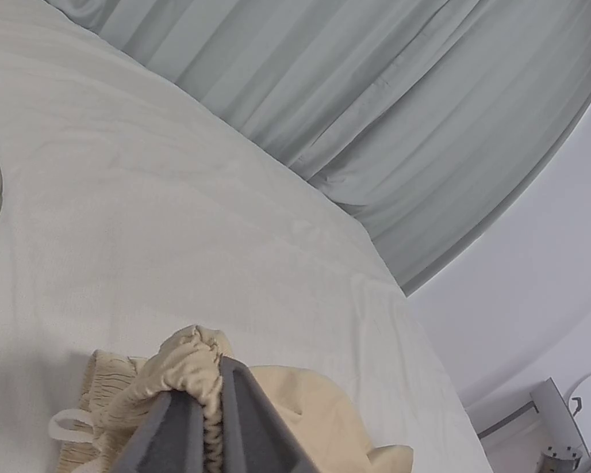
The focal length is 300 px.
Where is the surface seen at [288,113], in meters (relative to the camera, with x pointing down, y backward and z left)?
(-0.519, -1.219, 0.011)

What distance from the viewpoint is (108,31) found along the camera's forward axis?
2.476 ft

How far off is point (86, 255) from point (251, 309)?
235 mm

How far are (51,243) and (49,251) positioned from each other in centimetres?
1.1

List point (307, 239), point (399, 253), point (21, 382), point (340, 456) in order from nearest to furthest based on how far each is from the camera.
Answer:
point (21, 382) < point (340, 456) < point (307, 239) < point (399, 253)

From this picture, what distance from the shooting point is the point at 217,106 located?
3.549 feet

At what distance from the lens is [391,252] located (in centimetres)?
188.3

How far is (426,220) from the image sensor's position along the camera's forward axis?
1.787 metres

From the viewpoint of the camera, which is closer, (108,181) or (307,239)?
(108,181)

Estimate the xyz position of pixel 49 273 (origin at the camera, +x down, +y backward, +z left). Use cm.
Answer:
(3.9, -20.5, 21.4)

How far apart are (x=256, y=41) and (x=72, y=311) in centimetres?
108.9

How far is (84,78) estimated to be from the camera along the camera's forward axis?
18.23 inches

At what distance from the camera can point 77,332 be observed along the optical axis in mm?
199

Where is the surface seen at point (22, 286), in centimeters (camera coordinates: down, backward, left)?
(4.8, -17.7, 21.9)

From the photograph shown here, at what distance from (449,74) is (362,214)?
81.4 cm

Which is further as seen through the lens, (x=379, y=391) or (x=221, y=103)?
(x=221, y=103)

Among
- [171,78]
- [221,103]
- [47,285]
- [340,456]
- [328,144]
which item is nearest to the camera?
[47,285]

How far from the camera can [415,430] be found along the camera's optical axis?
1.806 feet

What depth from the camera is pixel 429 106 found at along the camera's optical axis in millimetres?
1321

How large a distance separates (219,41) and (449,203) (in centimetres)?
152.5

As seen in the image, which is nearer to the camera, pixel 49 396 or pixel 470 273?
pixel 49 396

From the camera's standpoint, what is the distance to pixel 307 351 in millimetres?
449

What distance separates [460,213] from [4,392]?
2104mm
